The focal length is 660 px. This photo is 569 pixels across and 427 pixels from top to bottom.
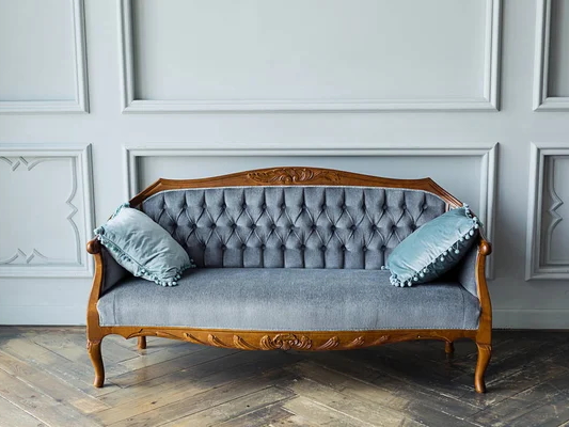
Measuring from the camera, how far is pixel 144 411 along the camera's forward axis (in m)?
2.26

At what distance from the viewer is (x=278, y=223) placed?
2.79 metres

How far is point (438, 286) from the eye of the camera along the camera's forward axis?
2.42 m

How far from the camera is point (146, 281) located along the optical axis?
252 cm

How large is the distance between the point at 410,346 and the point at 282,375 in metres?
0.63

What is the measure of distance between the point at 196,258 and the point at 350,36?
46.4 inches

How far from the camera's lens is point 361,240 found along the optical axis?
2753 millimetres

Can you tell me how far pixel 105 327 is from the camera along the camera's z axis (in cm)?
242

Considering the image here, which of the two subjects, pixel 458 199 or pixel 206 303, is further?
pixel 458 199

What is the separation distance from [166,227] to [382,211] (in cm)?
92

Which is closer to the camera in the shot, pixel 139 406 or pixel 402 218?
pixel 139 406

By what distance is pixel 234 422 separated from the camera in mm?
2180

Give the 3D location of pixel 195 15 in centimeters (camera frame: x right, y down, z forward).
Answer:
(-39, -88, 294)

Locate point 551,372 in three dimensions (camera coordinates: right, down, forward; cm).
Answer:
(103, 61, 257)

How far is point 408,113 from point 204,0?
1030 mm

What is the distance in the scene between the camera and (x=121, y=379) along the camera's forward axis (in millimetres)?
2534

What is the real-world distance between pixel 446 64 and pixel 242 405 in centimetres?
169

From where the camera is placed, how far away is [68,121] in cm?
302

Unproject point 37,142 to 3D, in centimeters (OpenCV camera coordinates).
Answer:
(-114, -33, 304)

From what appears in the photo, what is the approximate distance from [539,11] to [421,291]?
4.47 feet
